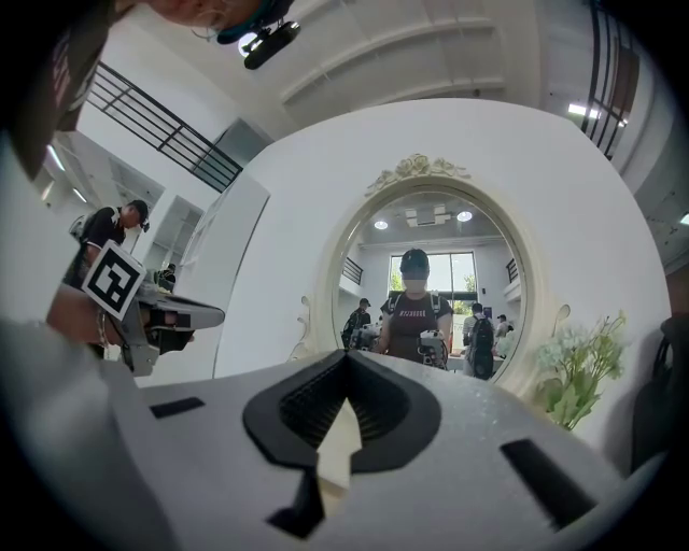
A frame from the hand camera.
For this image, is pixel <216, 230> less than 200 centimetres away from the camera? Return a boolean. True
Is it more than 300 centimetres from the camera to pixel <268, 170>? Return a boolean. False
camera to pixel <361, 161> distance pls
Give it in cm. 62.7
What's the depth of pixel <239, 140> in this frame in cm? 309.0
Please compare pixel <360, 259> and pixel <311, 256> and say which is nearer to the camera. pixel <360, 259>
depth from camera for pixel <430, 165>
Give it in cm. 38.7
Estimate the true distance between pixel <361, 161> and pixel <216, 230>. Give it in cm. 85.0
